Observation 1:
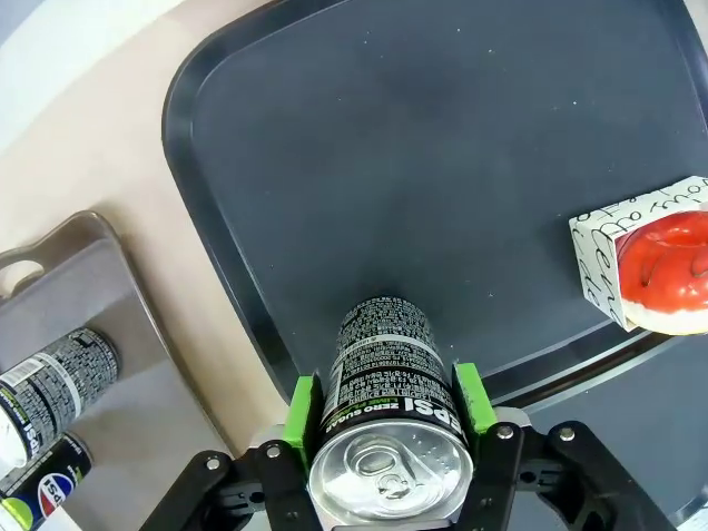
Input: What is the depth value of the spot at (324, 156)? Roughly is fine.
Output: 22 cm
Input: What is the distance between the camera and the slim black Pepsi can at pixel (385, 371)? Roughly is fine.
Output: 12 cm
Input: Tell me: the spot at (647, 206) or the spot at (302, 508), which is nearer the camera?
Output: The spot at (302, 508)
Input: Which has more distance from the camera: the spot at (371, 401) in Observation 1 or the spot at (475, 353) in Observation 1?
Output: The spot at (475, 353) in Observation 1
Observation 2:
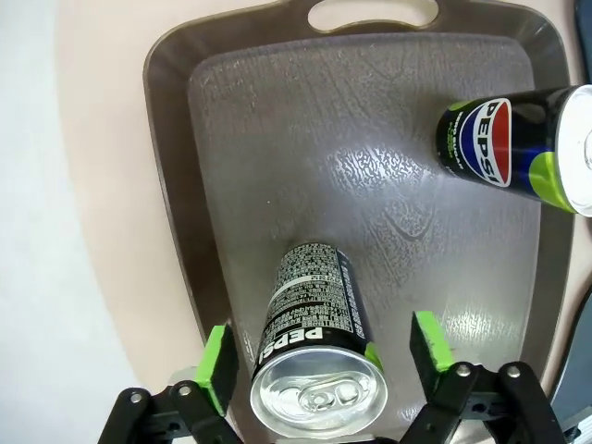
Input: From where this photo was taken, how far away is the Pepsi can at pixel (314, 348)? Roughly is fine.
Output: 11 cm
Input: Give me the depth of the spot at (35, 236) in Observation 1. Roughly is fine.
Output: 25 cm
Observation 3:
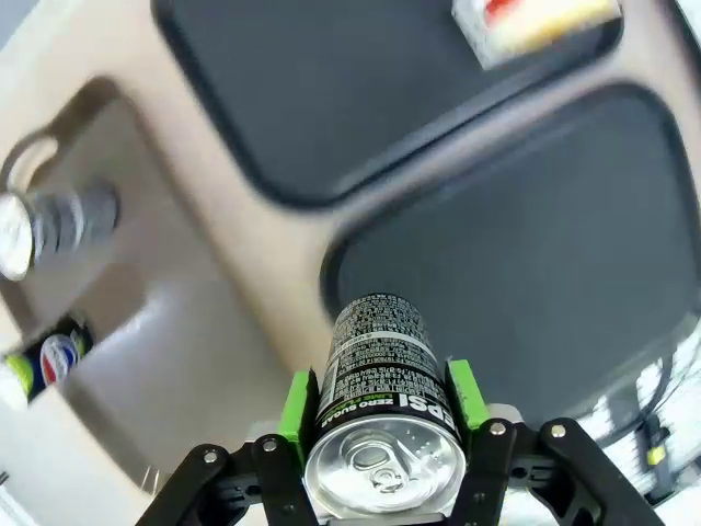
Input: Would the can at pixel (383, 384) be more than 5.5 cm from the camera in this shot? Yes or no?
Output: Yes
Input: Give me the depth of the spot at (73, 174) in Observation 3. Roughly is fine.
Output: 29 cm
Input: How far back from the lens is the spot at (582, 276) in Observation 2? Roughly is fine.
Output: 24 cm
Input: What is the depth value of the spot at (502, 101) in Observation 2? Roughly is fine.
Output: 12 cm
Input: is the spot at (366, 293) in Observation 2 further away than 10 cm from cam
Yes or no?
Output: Yes
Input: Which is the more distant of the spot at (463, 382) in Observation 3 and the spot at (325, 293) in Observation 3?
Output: The spot at (325, 293) in Observation 3
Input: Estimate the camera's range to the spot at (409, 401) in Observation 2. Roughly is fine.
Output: 27 cm
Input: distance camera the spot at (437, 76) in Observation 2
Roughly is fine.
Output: 19 cm
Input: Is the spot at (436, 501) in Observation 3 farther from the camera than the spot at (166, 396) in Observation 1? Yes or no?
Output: No
